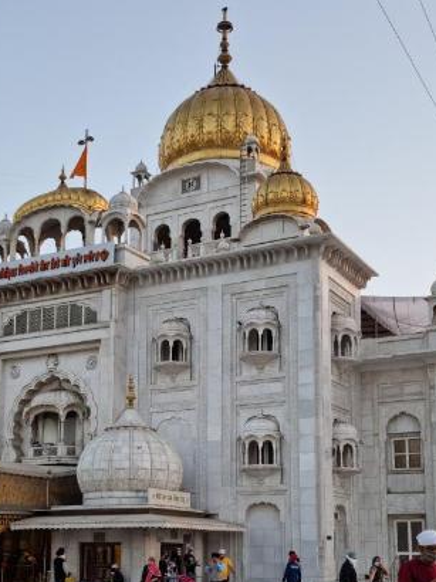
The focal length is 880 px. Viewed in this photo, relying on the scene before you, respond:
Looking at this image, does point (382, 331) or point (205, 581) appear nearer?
point (205, 581)

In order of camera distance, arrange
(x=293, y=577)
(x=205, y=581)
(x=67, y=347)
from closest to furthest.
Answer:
(x=293, y=577)
(x=205, y=581)
(x=67, y=347)

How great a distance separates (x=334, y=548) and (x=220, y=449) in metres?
4.15

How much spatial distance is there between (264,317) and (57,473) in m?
7.43

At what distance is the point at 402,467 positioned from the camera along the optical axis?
1003 inches

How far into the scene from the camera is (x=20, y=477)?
22922 mm

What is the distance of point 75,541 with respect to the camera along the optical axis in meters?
22.4

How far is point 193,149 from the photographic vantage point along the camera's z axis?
30.9m

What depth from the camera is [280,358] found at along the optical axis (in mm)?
24754

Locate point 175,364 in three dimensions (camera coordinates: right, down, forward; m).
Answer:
(-1.26, 2.16, 25.96)

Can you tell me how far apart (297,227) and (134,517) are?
979 centimetres

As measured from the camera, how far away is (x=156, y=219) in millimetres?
30827

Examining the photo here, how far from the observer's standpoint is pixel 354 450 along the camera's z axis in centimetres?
2450

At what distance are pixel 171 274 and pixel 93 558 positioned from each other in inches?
355

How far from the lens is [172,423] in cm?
2576

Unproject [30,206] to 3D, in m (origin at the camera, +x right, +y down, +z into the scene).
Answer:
(-6.67, -2.97, 31.80)

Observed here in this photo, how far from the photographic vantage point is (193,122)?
3125 centimetres

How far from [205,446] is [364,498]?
4.97 meters

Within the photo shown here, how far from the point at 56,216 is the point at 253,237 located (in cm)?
823

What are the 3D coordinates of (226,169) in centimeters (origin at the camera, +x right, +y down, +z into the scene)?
(26, -393, 2979)

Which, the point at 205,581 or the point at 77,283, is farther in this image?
the point at 77,283

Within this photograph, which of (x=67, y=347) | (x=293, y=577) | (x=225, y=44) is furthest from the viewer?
(x=225, y=44)

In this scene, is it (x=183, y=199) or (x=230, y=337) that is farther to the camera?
(x=183, y=199)
